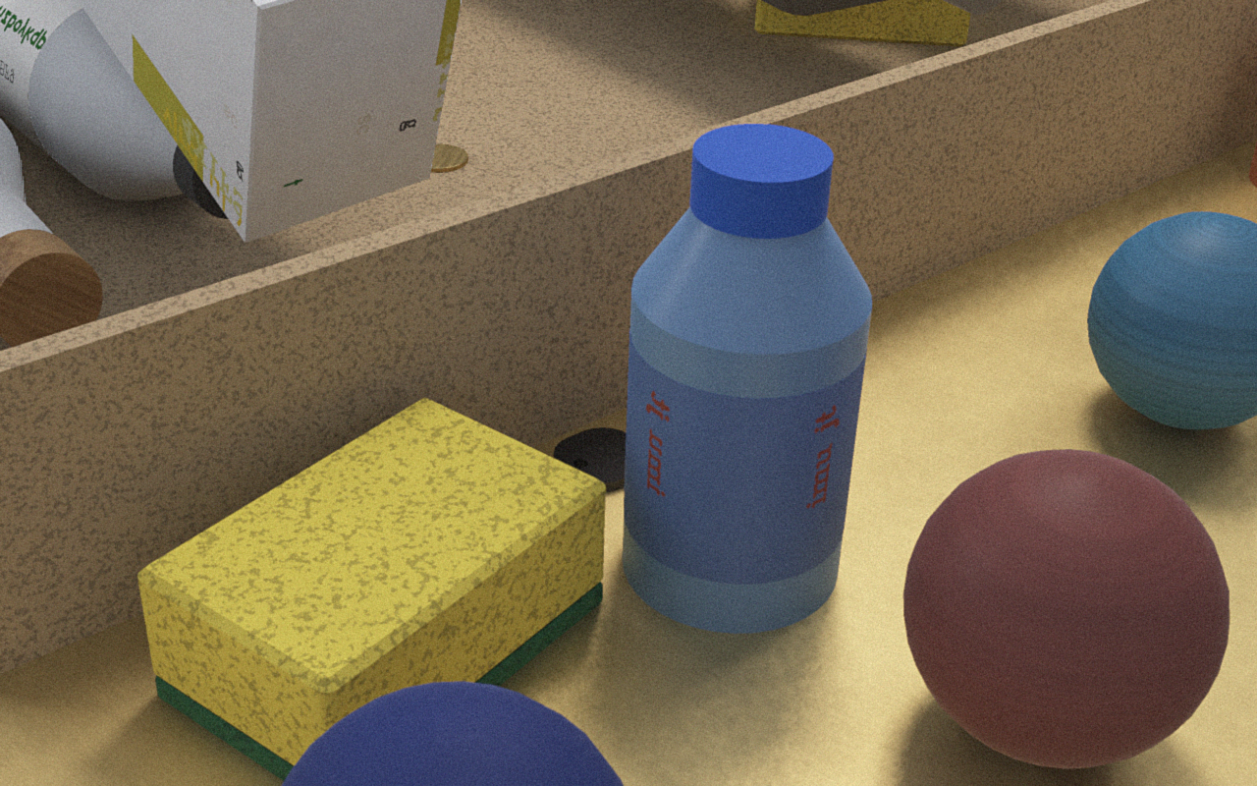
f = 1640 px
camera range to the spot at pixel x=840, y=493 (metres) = 0.381
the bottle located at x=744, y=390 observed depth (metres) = 0.351
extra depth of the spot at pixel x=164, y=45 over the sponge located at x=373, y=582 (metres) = 0.125
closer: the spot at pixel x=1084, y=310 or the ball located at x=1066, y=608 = ball located at x=1066, y=608
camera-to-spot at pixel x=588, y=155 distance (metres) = 0.604
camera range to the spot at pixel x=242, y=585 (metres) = 0.341
